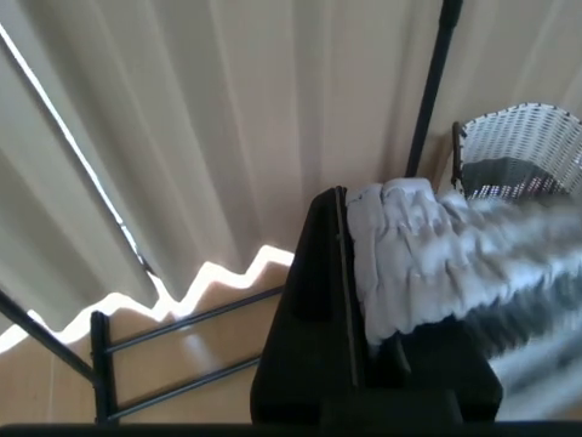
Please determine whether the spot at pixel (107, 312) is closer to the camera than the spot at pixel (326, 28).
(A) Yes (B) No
(B) No
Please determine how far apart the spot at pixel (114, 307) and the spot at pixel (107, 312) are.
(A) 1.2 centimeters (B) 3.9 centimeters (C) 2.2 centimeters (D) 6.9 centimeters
(C) 2.2 centimeters
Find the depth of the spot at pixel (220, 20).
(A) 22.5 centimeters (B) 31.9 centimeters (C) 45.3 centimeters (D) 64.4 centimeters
(D) 64.4 centimeters
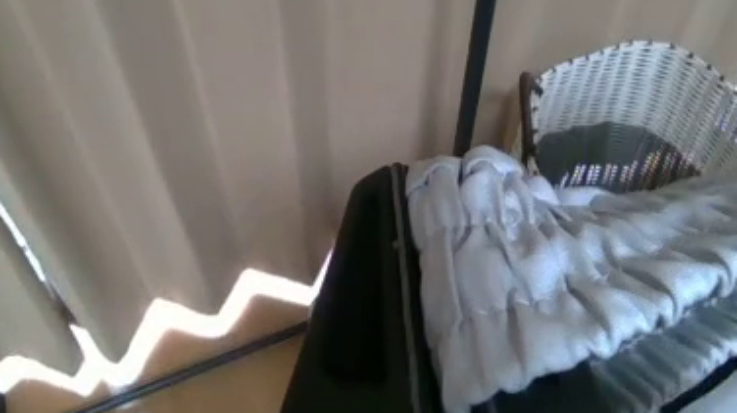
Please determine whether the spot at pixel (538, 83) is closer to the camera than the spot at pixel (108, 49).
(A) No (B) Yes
(A) No
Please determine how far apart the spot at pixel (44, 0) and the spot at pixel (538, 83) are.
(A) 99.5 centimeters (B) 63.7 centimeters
(B) 63.7 centimeters
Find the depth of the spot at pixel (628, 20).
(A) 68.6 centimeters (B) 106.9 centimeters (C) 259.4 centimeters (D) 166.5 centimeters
(B) 106.9 centimeters
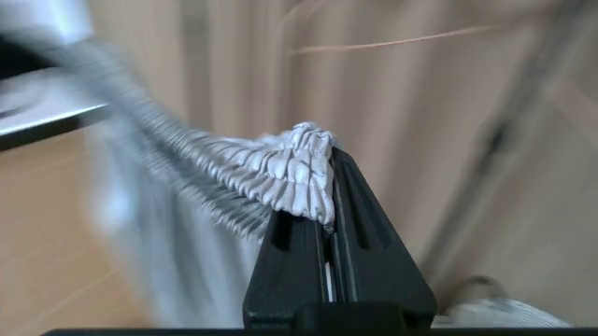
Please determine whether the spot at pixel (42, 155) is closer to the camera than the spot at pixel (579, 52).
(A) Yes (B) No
(B) No
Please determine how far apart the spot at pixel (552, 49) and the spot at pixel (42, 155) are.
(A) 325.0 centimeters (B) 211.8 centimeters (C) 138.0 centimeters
(B) 211.8 centimeters
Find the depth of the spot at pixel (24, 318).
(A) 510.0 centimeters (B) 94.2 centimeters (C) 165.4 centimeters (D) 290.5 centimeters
(B) 94.2 centimeters
